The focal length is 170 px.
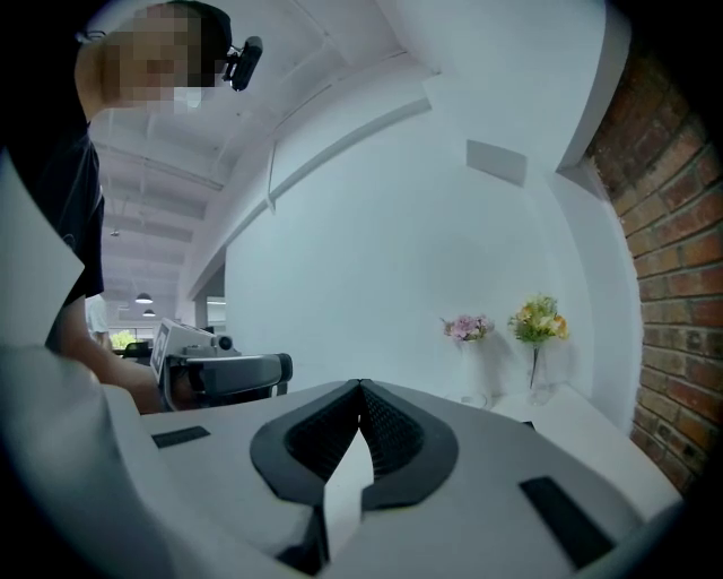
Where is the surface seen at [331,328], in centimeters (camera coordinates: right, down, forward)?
(-14.1, 17.3, 80.3)

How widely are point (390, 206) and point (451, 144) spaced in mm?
412

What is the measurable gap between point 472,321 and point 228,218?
7.862ft

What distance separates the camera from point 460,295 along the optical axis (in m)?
0.542

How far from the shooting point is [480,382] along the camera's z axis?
405mm

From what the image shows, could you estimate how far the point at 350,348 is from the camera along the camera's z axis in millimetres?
743

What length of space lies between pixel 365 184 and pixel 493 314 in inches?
31.16

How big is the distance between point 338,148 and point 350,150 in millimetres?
100

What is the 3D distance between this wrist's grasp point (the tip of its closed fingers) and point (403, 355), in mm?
578

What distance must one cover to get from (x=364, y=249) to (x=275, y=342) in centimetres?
82.5

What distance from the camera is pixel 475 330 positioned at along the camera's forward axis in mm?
415

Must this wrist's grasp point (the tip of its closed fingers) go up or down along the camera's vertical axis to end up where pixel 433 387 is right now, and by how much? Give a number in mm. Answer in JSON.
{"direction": "down", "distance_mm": 298}

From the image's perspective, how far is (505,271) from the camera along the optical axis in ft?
1.537

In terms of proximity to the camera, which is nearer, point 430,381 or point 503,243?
point 503,243

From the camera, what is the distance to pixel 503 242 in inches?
18.65

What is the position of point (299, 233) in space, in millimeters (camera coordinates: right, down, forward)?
(-371, -359, 975)

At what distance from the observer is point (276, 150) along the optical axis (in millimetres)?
1212

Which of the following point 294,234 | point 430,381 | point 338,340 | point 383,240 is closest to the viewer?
point 430,381

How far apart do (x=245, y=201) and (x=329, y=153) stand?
106.4cm

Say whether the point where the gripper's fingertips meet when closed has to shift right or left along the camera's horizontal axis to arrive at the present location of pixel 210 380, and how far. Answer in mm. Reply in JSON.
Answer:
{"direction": "left", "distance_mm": 106}

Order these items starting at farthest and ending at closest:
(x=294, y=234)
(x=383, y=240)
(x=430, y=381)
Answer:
1. (x=294, y=234)
2. (x=383, y=240)
3. (x=430, y=381)

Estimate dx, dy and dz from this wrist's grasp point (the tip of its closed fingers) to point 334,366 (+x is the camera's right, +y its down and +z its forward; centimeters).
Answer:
(-11.8, 30.5, 67.2)

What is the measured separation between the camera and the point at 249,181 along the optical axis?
1425 millimetres

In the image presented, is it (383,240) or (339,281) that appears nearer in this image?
(383,240)

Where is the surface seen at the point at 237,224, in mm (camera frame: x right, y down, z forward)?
(-1219, -674, 1412)

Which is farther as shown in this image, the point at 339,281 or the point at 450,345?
the point at 339,281

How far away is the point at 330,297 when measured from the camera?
0.818 meters
